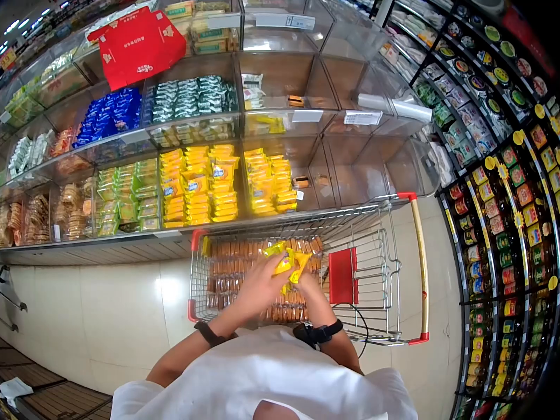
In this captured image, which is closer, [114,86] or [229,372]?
[229,372]

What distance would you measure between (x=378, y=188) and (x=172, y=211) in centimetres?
82.5

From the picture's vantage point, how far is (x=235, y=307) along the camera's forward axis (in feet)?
1.18

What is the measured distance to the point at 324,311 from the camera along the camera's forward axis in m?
0.40

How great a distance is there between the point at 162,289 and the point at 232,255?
731mm

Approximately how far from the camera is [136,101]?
0.57 m

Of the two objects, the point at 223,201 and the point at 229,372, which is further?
the point at 223,201

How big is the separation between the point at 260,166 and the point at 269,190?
9.5 cm

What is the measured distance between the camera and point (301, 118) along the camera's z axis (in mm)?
623

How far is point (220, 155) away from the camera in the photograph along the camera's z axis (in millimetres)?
700

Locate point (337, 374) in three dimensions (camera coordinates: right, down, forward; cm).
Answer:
(7.7, 19.8, 19.9)

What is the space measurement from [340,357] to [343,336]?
48mm

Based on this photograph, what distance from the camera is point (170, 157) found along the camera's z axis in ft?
2.14

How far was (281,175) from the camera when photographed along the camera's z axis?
811mm

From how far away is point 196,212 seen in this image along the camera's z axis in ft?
2.17

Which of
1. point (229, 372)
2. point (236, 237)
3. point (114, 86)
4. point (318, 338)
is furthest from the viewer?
point (236, 237)

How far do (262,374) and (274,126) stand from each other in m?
0.72

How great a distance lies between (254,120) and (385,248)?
60.0 centimetres

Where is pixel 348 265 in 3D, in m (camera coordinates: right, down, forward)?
(0.267, 0.210, 0.783)

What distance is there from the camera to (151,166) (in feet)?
2.17

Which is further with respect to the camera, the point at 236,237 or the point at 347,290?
the point at 236,237

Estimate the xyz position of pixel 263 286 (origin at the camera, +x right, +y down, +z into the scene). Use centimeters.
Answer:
(-2.9, 13.8, 36.9)

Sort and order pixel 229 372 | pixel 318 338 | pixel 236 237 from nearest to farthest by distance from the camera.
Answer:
1. pixel 229 372
2. pixel 318 338
3. pixel 236 237
